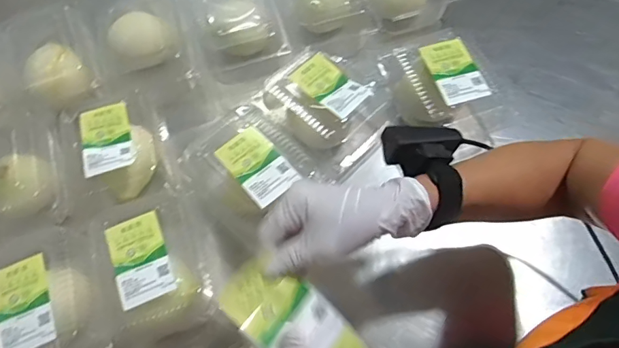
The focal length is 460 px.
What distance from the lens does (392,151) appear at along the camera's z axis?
415 millimetres

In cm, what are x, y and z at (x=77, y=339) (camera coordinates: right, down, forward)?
(-25.5, 18.2, 49.9)

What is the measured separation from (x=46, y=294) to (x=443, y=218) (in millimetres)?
432

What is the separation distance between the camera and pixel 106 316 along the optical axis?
0.53 m

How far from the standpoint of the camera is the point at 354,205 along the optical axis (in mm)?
357

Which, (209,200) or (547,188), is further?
(209,200)

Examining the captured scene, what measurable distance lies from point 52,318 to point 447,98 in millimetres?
526

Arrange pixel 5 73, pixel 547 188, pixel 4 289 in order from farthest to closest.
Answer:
pixel 5 73
pixel 4 289
pixel 547 188

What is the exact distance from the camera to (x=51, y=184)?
0.59 metres

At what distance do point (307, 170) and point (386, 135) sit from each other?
0.18 m

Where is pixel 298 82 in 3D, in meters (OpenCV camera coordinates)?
(-0.015, -0.122, 0.607)

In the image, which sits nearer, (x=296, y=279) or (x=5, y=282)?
(x=296, y=279)

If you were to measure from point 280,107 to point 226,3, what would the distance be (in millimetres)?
208

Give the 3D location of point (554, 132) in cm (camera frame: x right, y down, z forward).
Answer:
(36.1, -6.2, 67.2)

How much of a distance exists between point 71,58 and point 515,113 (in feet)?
2.21

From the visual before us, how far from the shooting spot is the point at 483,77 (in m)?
0.60

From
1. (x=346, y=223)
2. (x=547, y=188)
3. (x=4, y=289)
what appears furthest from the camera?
(x=4, y=289)

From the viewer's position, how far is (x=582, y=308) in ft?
0.97

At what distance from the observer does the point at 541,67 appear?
721 millimetres

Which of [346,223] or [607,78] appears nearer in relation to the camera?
[346,223]

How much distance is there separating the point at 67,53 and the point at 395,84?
1.631 ft

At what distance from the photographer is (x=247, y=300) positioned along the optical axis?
0.36 m

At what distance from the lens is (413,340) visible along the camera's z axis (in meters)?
0.56
